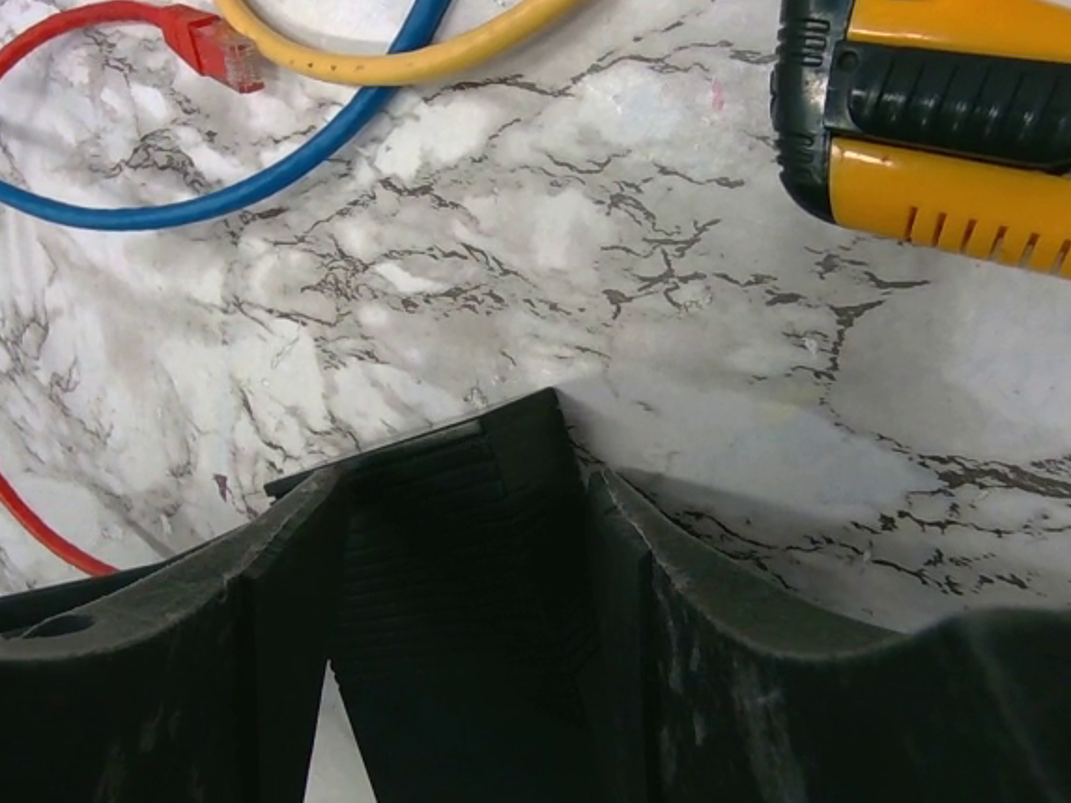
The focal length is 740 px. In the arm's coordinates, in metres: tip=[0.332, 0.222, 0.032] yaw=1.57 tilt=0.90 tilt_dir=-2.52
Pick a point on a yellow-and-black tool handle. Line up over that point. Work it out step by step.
Yellow-and-black tool handle: at (931, 86)
Where the gripper would land: (470, 487)
Offset right in the picture ≈ 0.078 m
Offset up in the picture ≈ 0.066 m
Picture right, in the arm's axes = (cos(yaw), sin(yaw)) = (cos(1.57), sin(1.57)) = (0.001, 1.000)
Picture up, in the arm's axes = (-sin(yaw), cos(yaw)) = (-1.000, 0.001)
Move = offset right * picture right + offset up * picture up = 0.078 * (0.001, 1.000) + 0.066 * (-1.000, 0.001) = (-0.066, 0.078) m
Target = tip + move = (0.332, 0.222) + (-0.066, 0.078) = (0.266, 0.300) m
Length of the move = sqrt((-0.066)^2 + 0.078^2) = 0.102 m
Lined up already (within 0.02 m)? 0.102 >= 0.02, so no
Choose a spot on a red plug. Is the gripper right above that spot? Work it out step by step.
Red plug: at (214, 49)
Where the gripper would land: (470, 487)
Offset right in the picture ≈ -0.079 m
Offset up in the picture ≈ 0.098 m
Picture right, in the arm's axes = (cos(yaw), sin(yaw)) = (cos(1.57), sin(1.57)) = (0.001, 1.000)
Picture up, in the arm's axes = (-sin(yaw), cos(yaw)) = (-1.000, 0.001)
Move = offset right * picture right + offset up * picture up = -0.079 * (0.001, 1.000) + 0.098 * (-1.000, 0.001) = (-0.098, -0.079) m
Target = tip + move = (0.332, 0.222) + (-0.098, -0.079) = (0.234, 0.143) m
Length of the move = sqrt((-0.098)^2 + (-0.079)^2) = 0.126 m
Lined up (within 0.02 m)? 0.126 >= 0.02, so no
